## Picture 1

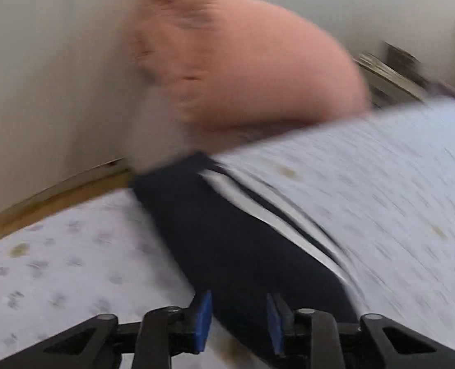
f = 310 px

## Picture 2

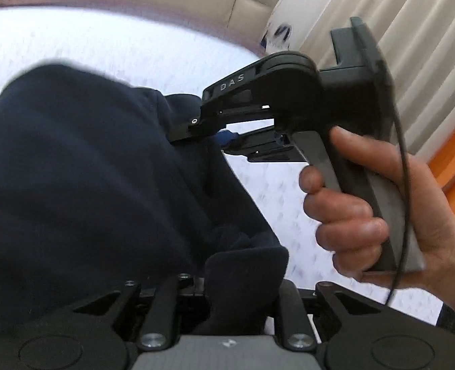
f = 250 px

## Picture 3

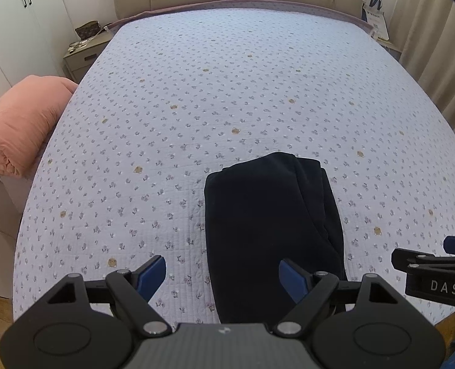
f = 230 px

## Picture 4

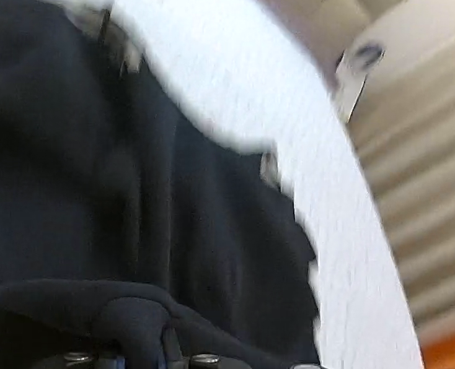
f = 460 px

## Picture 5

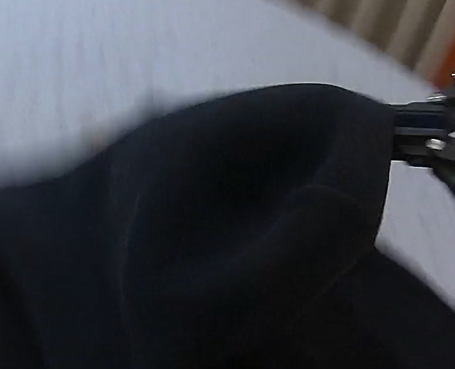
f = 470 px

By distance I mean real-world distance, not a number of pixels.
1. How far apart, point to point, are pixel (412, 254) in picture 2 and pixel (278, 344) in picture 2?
The distance separating pixel (412, 254) in picture 2 and pixel (278, 344) in picture 2 is roughly 13.1 centimeters.
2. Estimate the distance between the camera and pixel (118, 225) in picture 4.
Measured from the camera, pixel (118, 225) in picture 4 is 32.8 centimeters away.
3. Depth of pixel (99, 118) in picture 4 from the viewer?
The camera is separated from pixel (99, 118) in picture 4 by 36.6 centimeters.
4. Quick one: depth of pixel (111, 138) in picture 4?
The camera sees pixel (111, 138) in picture 4 at a depth of 36.9 centimeters.
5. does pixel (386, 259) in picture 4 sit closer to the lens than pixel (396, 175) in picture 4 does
Yes
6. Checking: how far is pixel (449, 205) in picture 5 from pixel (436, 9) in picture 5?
The distance from pixel (449, 205) in picture 5 to pixel (436, 9) in picture 5 is 117.5 centimeters.
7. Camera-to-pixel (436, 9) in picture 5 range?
Seen from the camera, pixel (436, 9) in picture 5 lies at a depth of 146.1 centimeters.
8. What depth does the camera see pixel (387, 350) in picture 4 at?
The z-distance from the camera to pixel (387, 350) in picture 4 is 74.8 centimeters.
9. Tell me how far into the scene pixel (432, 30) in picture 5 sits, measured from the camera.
Pixel (432, 30) in picture 5 lies at roughly 150.0 centimeters from the camera.
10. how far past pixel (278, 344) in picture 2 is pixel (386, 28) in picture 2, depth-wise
From the viewpoint, pixel (386, 28) in picture 2 is farther than pixel (278, 344) in picture 2 by approximately 105.5 centimeters.
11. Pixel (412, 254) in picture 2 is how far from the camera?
From where the picture was taken, pixel (412, 254) in picture 2 is about 12.9 centimeters away.
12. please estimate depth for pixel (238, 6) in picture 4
The camera is separated from pixel (238, 6) in picture 4 by 131.0 centimeters.
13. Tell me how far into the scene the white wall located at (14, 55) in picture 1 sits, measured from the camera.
The z-distance from the camera to the white wall located at (14, 55) in picture 1 is 62.6 centimeters.
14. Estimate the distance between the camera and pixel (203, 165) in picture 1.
From where the picture was taken, pixel (203, 165) in picture 1 is about 28.5 centimeters away.
